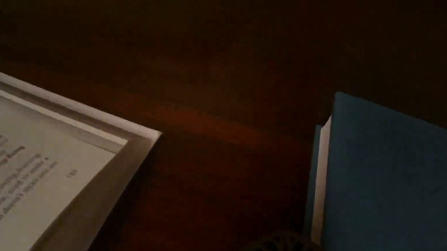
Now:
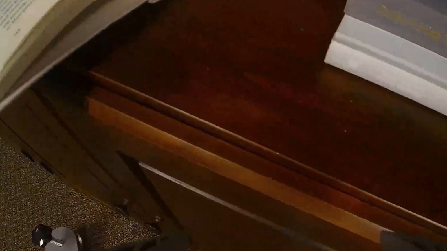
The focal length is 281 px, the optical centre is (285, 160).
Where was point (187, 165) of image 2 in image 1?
out of view
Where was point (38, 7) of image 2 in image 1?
out of view
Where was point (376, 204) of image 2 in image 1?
out of view
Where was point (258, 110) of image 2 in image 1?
out of view
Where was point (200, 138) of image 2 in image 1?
out of view
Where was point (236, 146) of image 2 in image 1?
out of view
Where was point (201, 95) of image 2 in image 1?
out of view
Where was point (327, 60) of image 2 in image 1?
out of view
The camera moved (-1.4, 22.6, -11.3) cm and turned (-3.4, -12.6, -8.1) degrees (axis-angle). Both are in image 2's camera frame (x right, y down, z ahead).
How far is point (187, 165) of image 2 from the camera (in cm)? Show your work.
In image 1: out of view, so can't triangulate
Depth ≈ 18.7 cm
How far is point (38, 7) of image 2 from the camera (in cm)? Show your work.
In image 1: out of view, so can't triangulate
Depth ≈ 13.8 cm
